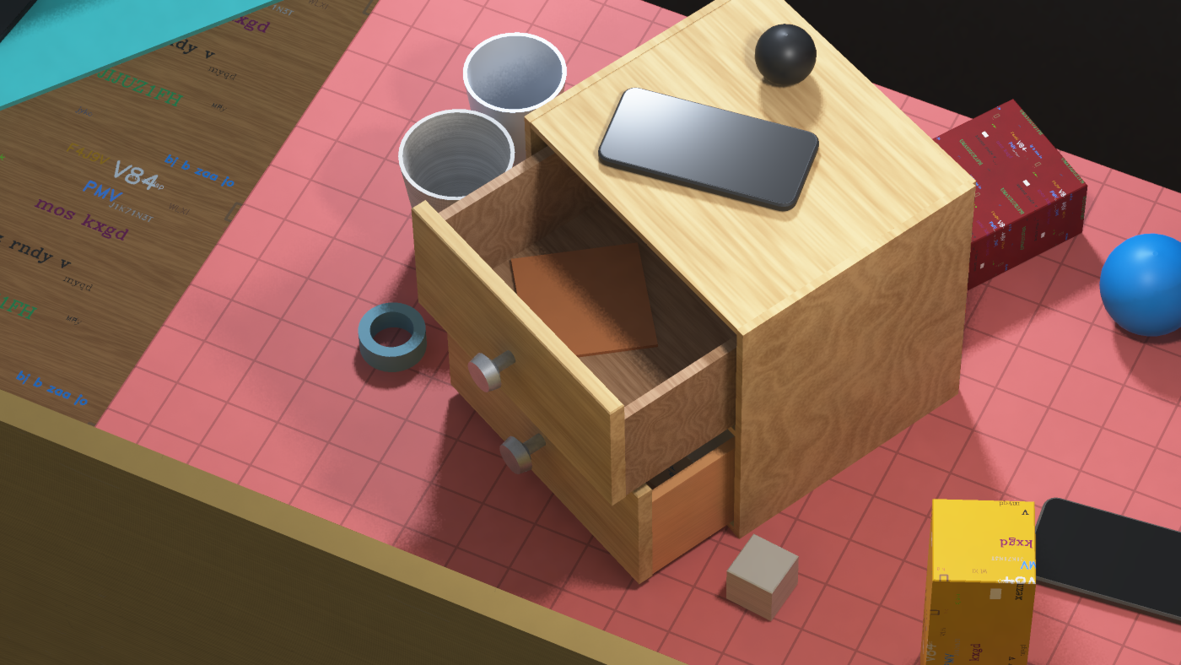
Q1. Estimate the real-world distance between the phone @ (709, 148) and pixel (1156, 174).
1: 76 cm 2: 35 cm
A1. 1: 76 cm

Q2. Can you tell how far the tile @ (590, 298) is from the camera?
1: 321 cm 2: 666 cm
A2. 1: 321 cm

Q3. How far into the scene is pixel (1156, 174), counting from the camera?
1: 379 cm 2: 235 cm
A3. 1: 379 cm

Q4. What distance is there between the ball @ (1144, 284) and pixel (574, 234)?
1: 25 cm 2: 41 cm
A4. 2: 41 cm

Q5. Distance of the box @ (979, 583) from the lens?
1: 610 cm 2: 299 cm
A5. 2: 299 cm

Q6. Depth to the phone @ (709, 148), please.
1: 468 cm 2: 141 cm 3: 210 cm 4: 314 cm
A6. 4: 314 cm

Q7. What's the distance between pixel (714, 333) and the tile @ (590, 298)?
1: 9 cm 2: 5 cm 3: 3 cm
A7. 1: 9 cm

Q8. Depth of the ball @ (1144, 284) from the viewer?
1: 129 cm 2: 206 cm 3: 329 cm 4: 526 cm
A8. 3: 329 cm

